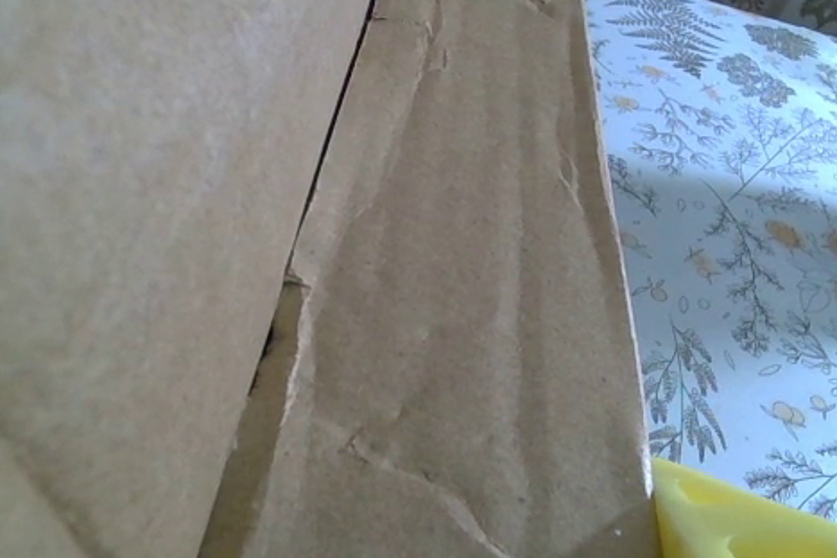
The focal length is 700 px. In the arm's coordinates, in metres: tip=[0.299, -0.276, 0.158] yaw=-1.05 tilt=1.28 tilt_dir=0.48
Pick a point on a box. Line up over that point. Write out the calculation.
Box: at (454, 270)
Where the gripper would land: (419, 506)
Offset right in the image ≈ 0.001 m
Offset up in the image ≈ 0.020 m
Image right, in the arm's axes = (cos(yaw), sin(yaw)) = (cos(-1.05), sin(-1.05)) = (0.498, -0.867)
Image up, in the arm's axes = (-sin(yaw), cos(yaw)) = (0.867, 0.498)
Move = offset right × image right + offset up × image up = 0.001 × (0.498, -0.867) + 0.020 × (0.867, 0.498) = (0.018, 0.009) m
New position = tip + move = (0.299, -0.276) + (0.018, 0.009) = (0.317, -0.267) m
Distance to move = √(0.018² + 0.009²) = 0.02012 m
Lined up to begin with (within 0.02 m)? 0.02012 ≥ 0.02, so no
